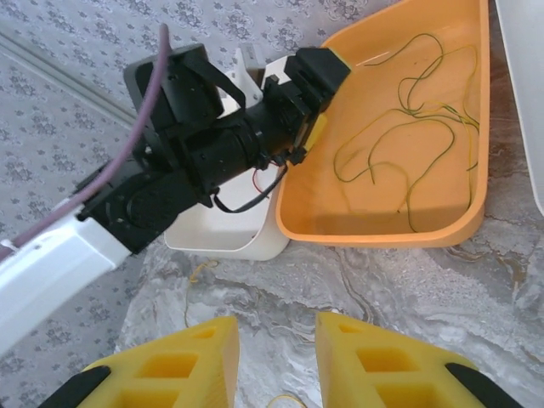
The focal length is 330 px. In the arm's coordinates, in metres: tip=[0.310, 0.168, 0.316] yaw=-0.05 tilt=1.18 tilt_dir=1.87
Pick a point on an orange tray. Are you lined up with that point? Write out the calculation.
Orange tray: at (324, 210)
Spot straight below the gripper: (499, 398)
Error right in the image: about -0.136 m
Error up in the image: about 0.243 m
Image right, in the arm's axes = (cos(yaw), sin(yaw)) = (cos(-0.05), sin(-0.05)) = (0.999, -0.050)
Image up, in the arm's axes = (-sin(yaw), cos(yaw)) = (0.050, 0.999)
Move = error right * image right + error up * image up = -0.136 * (0.999, -0.050) + 0.243 * (0.050, 0.999) = (-0.124, 0.250) m
Goal = tip + move = (0.310, 0.168) + (-0.124, 0.250) = (0.186, 0.418) m
Distance to move = sqrt((-0.124)^2 + 0.250^2) = 0.279 m
Lined up (within 0.02 m)? 0.279 >= 0.02, so no
